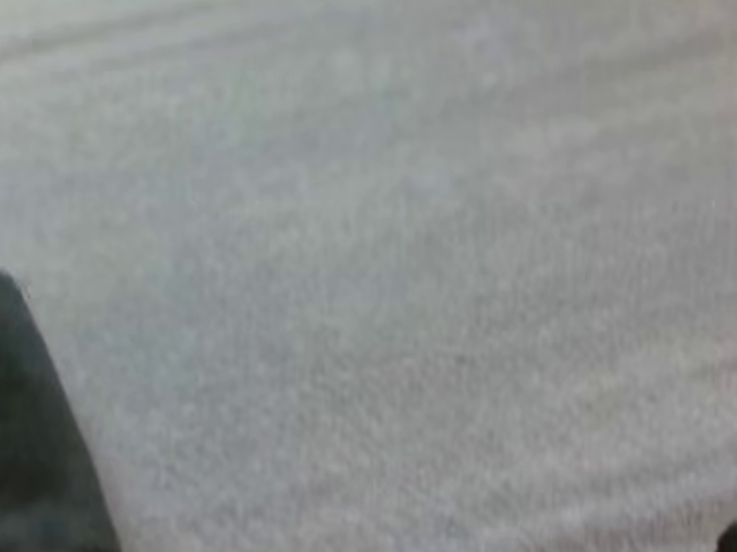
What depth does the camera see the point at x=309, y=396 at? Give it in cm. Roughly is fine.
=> 52 cm
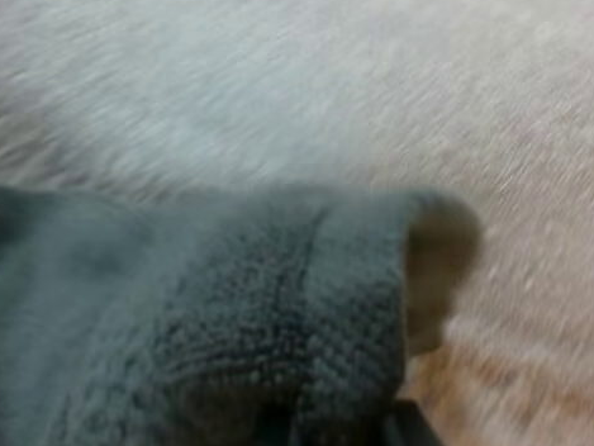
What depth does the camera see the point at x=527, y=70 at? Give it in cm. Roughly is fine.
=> 36 cm
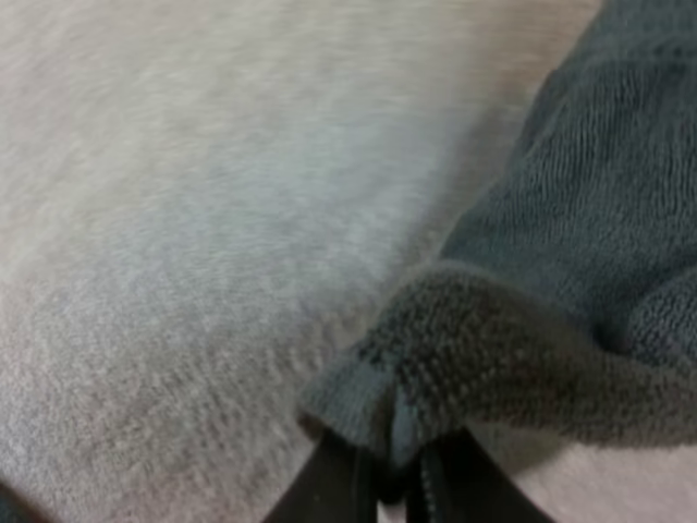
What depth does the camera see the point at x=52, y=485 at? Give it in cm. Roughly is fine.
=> 33 cm
